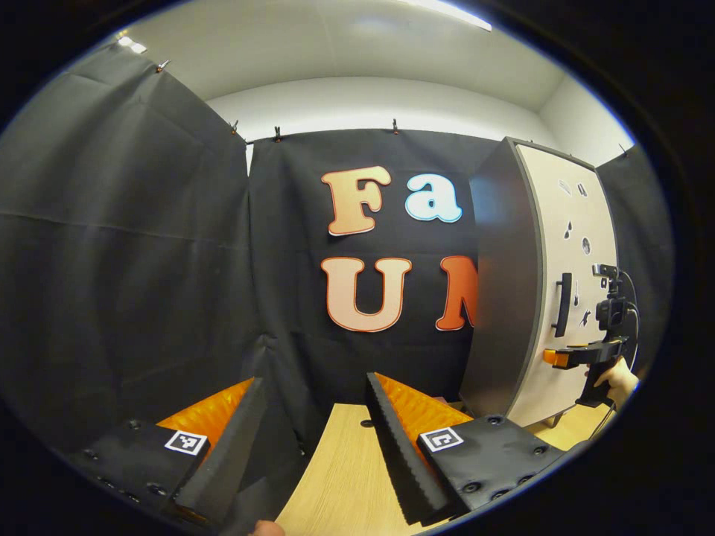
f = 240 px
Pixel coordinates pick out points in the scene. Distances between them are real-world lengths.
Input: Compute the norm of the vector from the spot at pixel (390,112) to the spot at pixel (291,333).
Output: ~1.360 m
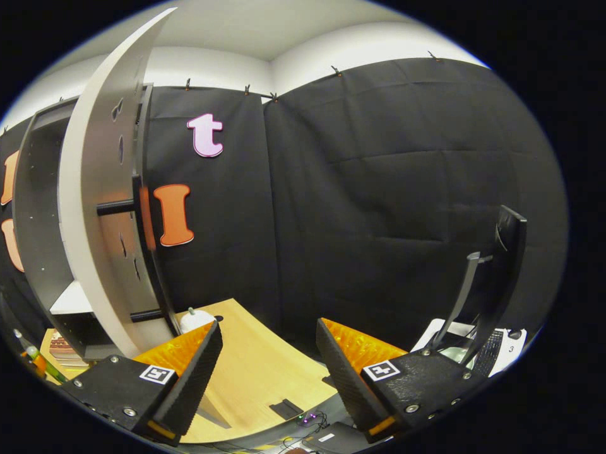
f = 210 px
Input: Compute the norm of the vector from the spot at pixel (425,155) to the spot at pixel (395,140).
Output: ~0.127 m
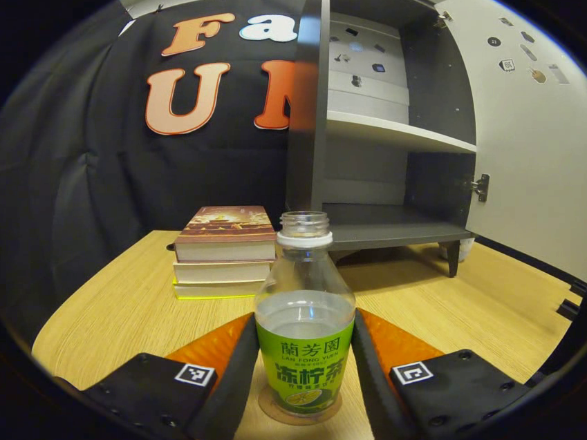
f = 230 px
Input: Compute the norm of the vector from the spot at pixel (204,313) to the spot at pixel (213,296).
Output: ~0.050 m
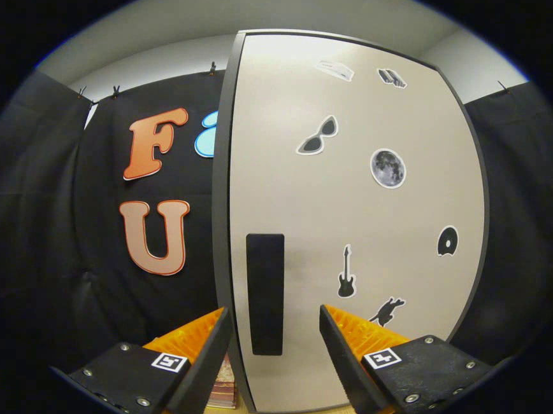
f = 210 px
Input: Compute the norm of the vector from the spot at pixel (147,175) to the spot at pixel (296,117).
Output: ~0.820 m
